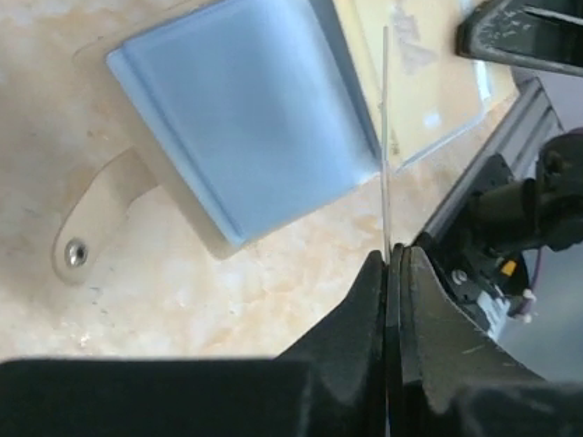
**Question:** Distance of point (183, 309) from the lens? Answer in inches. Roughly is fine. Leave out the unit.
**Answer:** 14

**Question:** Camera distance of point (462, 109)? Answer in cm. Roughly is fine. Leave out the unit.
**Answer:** 25

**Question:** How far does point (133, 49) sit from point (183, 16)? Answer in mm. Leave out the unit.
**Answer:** 20

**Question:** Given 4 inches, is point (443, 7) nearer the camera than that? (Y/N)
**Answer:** N

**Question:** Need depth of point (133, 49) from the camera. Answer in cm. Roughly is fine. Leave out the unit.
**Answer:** 21

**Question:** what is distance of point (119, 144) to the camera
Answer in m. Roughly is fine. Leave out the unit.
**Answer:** 0.35

